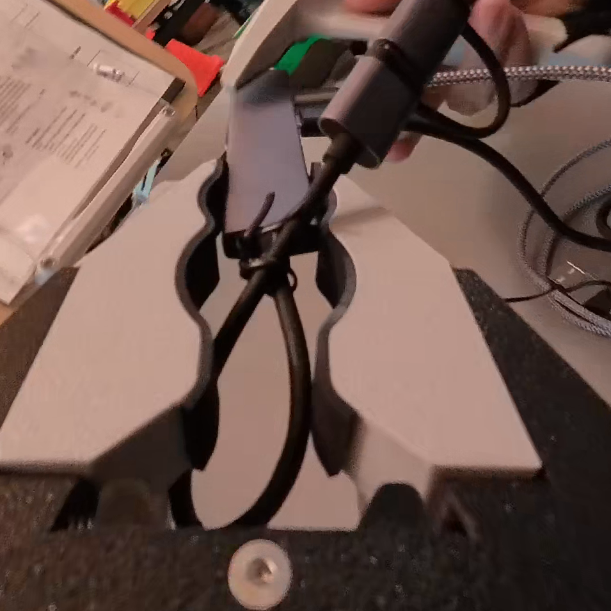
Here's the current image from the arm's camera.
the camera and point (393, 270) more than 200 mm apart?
No.
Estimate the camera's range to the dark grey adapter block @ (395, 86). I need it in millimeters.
108 mm from the camera.
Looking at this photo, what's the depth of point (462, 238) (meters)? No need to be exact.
I'd estimate 0.31 m.
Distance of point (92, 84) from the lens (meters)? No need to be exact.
Somewhere near 0.48 m.
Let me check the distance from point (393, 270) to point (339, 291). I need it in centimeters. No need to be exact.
Close to 1 cm.
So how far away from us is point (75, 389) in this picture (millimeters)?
The camera is 73 mm from point (75, 389).
